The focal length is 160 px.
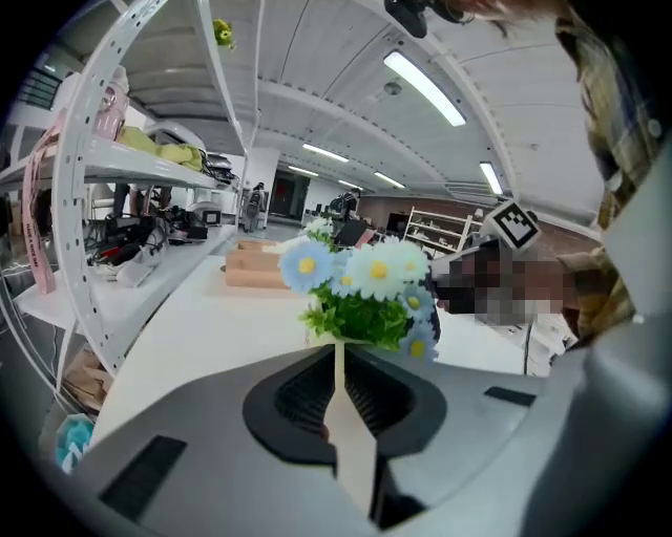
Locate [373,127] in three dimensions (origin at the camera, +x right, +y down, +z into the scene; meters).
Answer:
(0.662, -2.716, 2.437)

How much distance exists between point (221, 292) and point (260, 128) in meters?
5.059

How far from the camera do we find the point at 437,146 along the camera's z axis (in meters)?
2.401

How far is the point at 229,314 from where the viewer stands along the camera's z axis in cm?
22.4

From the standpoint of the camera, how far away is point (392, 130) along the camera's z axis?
2.456 m

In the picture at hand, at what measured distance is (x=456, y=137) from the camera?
1.900m

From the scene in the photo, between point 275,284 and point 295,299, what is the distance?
0.058 metres

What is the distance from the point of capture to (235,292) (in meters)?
0.284

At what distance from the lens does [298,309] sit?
289 mm

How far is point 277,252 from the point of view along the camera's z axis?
1.090 feet

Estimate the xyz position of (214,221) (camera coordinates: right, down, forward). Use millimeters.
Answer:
(-1268, -469, 1345)

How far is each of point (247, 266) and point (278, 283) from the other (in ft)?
0.251

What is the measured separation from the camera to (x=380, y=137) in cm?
259.1

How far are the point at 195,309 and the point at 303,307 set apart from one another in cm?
19.3

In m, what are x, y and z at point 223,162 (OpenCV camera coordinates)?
(-1.002, -0.916, 1.040)

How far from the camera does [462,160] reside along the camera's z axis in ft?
8.064

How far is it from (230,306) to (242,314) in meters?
0.030
